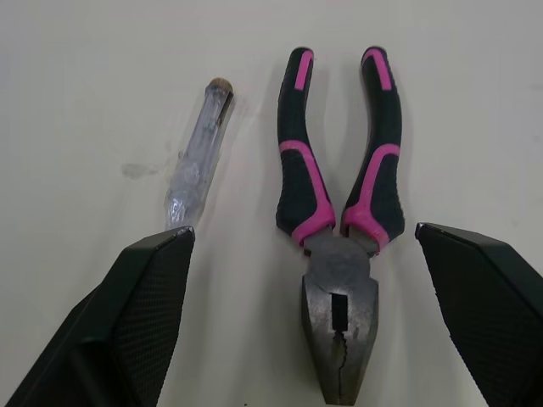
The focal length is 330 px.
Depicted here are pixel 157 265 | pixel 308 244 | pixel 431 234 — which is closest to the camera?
pixel 157 265

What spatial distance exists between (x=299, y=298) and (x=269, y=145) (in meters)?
0.074

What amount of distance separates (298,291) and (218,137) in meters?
0.081

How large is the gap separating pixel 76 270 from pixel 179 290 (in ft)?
0.256

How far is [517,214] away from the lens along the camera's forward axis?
0.136 m

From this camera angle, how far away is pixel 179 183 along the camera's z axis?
148mm

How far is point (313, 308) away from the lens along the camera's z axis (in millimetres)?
110

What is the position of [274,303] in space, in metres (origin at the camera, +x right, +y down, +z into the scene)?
(0.001, 0.038, 0.128)

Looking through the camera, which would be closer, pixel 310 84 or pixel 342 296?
pixel 342 296

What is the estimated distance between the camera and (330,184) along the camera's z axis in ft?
0.491

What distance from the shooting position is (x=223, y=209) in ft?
0.489

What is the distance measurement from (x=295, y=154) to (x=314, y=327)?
2.66 inches

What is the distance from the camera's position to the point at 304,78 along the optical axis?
0.513 ft

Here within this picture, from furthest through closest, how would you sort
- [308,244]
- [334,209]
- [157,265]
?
[334,209] → [308,244] → [157,265]

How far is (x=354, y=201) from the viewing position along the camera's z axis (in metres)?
0.128

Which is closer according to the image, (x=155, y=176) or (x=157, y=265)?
(x=157, y=265)

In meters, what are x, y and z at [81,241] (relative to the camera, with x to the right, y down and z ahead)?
(-0.084, 0.016, 0.147)

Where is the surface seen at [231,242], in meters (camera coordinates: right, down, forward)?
(-0.017, 0.016, 0.141)

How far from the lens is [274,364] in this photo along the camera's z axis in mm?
118

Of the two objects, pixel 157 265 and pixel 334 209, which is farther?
pixel 334 209

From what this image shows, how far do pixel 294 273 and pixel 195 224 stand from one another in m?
0.047

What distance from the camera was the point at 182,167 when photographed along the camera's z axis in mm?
150
